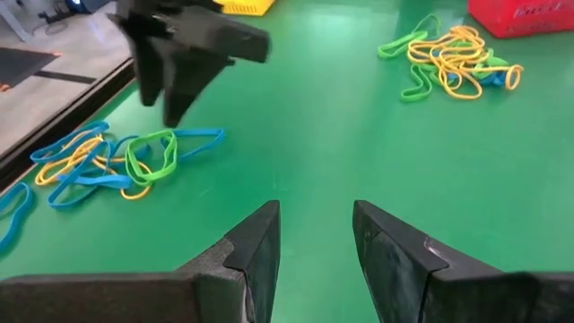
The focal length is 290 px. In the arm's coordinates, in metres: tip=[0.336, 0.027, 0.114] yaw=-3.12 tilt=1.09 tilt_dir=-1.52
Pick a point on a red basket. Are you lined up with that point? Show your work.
Red basket: at (513, 18)
Spot straight below the gripper: (315, 309)
Offset right in the image ~ 0.270 m
Offset up in the image ~ 0.325 m
Image right, in the arm's axes = (cos(yaw), sin(yaw)) = (cos(-3.12), sin(-3.12)) = (-1.000, -0.022)
Image up, in the arm's axes = (-sin(yaw), cos(yaw)) = (0.022, -1.000)
Move = offset right * image right + offset up * image up = 0.270 * (-1.000, -0.022) + 0.325 * (0.022, -1.000) = (-0.263, -0.331) m
Target = tip + move = (0.336, 0.027) + (-0.263, -0.331) = (0.073, -0.304) m
Distance to move = sqrt((-0.263)**2 + (-0.331)**2) = 0.423 m
Lined up (within 0.02 m)? 0.423 >= 0.02, so no
